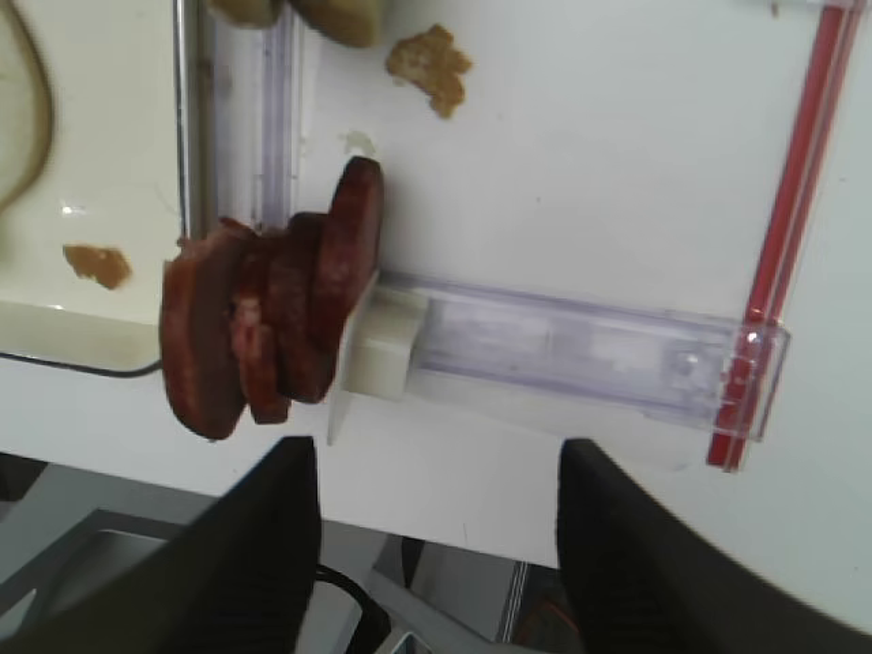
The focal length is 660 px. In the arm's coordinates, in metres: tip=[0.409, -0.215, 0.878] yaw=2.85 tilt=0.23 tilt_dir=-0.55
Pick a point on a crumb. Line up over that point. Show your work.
Crumb: at (425, 60)
Spot straight below the gripper: (510, 300)
Offset right in the image ≈ -0.029 m
Offset up in the image ≈ 0.076 m
Image right, in the arm's axes = (cos(yaw), sin(yaw)) = (cos(2.85), sin(2.85)) = (-0.958, 0.287)
Image up, in the arm's axes = (-sin(yaw), cos(yaw)) = (-0.287, -0.958)
Move = offset right × image right + offset up × image up = -0.029 × (-0.958, 0.287) + 0.076 × (-0.287, -0.958) = (0.006, -0.081) m
New position = tip + move = (0.409, -0.215) + (0.006, -0.081) = (0.415, -0.296) m
Distance to move = √(0.006² + (-0.081)²) = 0.081 m
Lined up already (within 0.02 m)? 0.081 ≥ 0.02, so no
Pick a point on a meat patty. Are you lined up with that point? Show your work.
Meat patty: at (200, 374)
Spot straight below the gripper: (510, 300)
Offset right in the image ≈ -0.072 m
Offset up in the image ≈ -0.003 m
Image right, in the arm's axes = (cos(yaw), sin(yaw)) = (cos(2.85), sin(2.85)) = (-0.958, 0.287)
Image up, in the arm's axes = (-sin(yaw), cos(yaw)) = (-0.287, -0.958)
Move = offset right × image right + offset up × image up = -0.072 × (-0.958, 0.287) + (-0.003) × (-0.287, -0.958) = (0.070, -0.018) m
New position = tip + move = (0.409, -0.215) + (0.070, -0.018) = (0.479, -0.233) m
Distance to move = √(0.070² + (-0.018)²) = 0.072 m
Lined up (within 0.02 m)? 0.072 ≥ 0.02, so no
